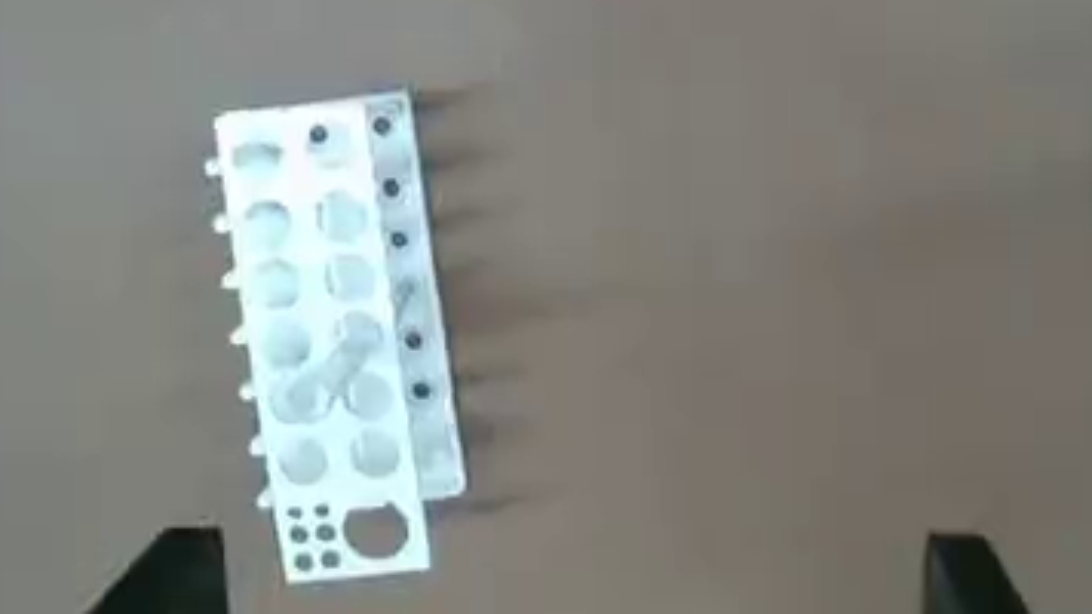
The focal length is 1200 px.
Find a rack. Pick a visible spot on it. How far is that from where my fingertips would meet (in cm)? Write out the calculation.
Where the fingertips would meet: pixel (583, 550), depth ≈ 15.6 cm
Rack: pixel (329, 339), depth ≈ 54.9 cm
Forward = object depth - fingertip depth = 54.9 - 15.6 = 39.3 cm
Right of the fingertips ≈ -13.8 cm
Down from the fingertips ≈ 3.0 cm
Distance = √(forward² + right² + down²) = √(39.3² + (-13.8)² + 3.0²) = 41.8 cm
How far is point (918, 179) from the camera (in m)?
0.626
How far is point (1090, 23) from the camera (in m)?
0.615
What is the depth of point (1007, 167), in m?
0.624
